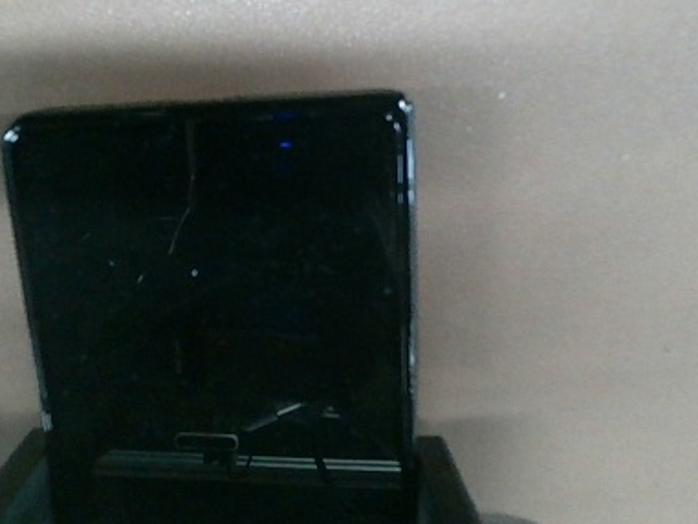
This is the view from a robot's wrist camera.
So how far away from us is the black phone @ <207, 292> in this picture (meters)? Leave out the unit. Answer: 0.124
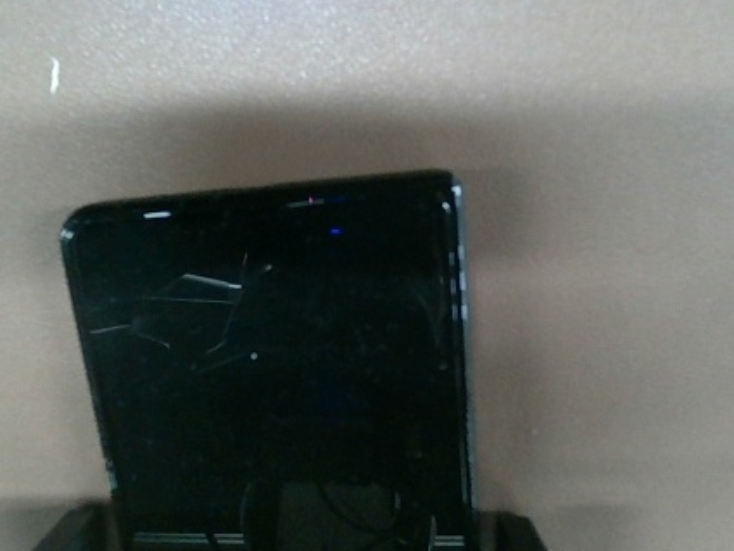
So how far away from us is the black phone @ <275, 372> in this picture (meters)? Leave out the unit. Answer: 0.119
